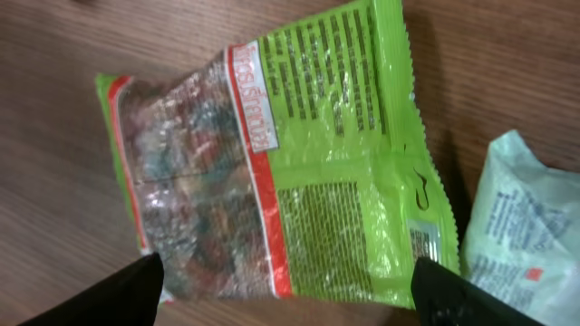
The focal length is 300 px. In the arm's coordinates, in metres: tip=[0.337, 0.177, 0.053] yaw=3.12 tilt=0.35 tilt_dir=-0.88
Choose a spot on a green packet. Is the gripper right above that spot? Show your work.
Green packet: at (278, 177)
Going straight down, the gripper lands at: (304, 231)
Gap right in the picture ≈ -0.012 m
Gap up in the picture ≈ 0.023 m
Picture right, in the arm's axes = (cos(yaw), sin(yaw)) = (cos(3.12), sin(3.12)) = (-1.000, 0.022)
Picture up, in the arm's axes = (-sin(yaw), cos(yaw)) = (-0.022, -1.000)
Move = gap right × picture right + gap up × picture up = -0.012 × (-1.000, 0.022) + 0.023 × (-0.022, -1.000) = (0.011, -0.023) m
New position = tip + move = (0.337, 0.177) + (0.011, -0.023) = (0.348, 0.154) m
Length of the move = √(0.011² + (-0.023)²) = 0.025 m
Lined up (within 0.02 m)? 0.025 ≥ 0.02, so no
